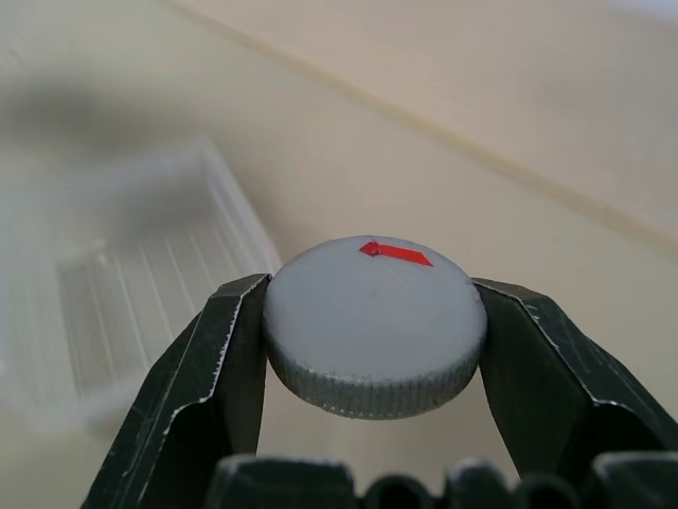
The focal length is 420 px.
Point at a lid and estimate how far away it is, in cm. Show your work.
Pixel: (373, 322)
Edges: (264, 327), (486, 327)
Apparent size = 486 - 264 = 222 px
Actual size ≈ 4.5 cm
Distance = focal length · actual size / apparent size = 420 · 4.5 / 222 = 8.5 cm
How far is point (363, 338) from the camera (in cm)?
8.0
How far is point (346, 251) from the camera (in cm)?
10.2
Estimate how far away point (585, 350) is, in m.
0.065
